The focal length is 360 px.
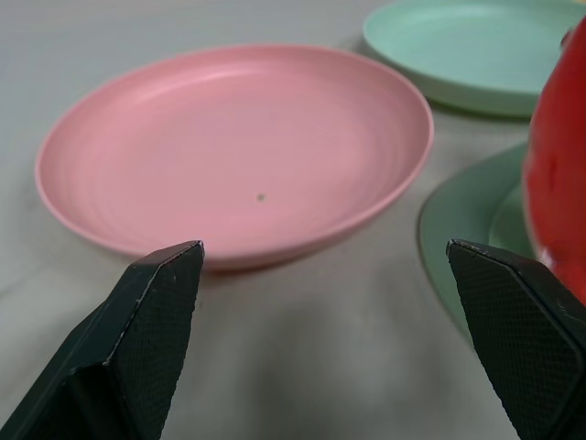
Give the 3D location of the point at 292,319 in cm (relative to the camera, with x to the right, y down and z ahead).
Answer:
(0.0, 3.6, 13.3)

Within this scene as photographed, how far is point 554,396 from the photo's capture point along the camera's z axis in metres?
0.061

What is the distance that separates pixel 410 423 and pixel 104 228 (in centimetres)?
14.0

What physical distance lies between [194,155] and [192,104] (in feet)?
0.188

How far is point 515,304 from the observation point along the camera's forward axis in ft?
0.236

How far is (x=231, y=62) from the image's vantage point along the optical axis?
25.9cm

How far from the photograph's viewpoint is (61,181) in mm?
170

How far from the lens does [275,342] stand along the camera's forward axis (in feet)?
0.418

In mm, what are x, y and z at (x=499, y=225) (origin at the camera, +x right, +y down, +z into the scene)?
(85, 2, 148)

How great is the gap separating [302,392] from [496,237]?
0.097 m

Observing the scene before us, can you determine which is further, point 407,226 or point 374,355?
point 407,226

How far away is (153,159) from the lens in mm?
203

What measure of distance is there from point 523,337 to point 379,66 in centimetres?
18.6

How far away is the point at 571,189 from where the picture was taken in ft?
0.366

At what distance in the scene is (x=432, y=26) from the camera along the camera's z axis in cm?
31.5

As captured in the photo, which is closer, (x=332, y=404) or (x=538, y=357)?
(x=538, y=357)

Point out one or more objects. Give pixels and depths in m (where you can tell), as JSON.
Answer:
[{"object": "wedge", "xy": [558, 165], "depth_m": 0.114}, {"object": "pink plate", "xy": [229, 156], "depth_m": 0.203}, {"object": "mint plate", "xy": [467, 46]}]

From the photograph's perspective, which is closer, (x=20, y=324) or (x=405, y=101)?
(x=20, y=324)
